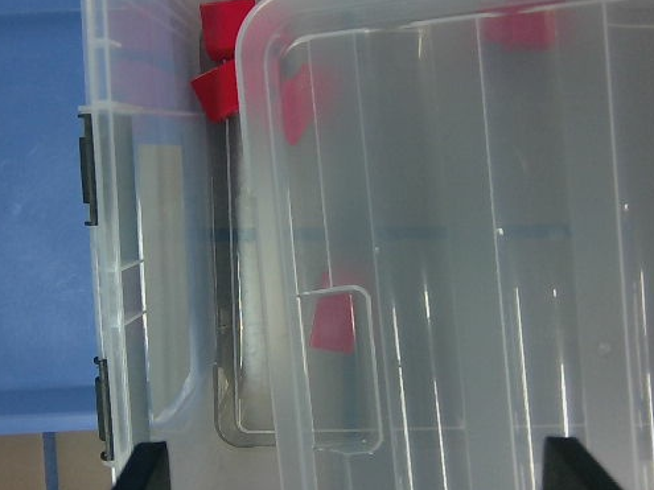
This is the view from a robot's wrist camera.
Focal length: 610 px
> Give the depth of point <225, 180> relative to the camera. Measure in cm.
45.0 centimeters
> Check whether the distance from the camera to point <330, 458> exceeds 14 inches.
yes
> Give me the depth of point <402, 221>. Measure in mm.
461 millimeters
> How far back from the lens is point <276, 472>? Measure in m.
0.490 meters
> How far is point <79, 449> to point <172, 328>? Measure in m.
0.190 meters
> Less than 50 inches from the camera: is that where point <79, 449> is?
yes
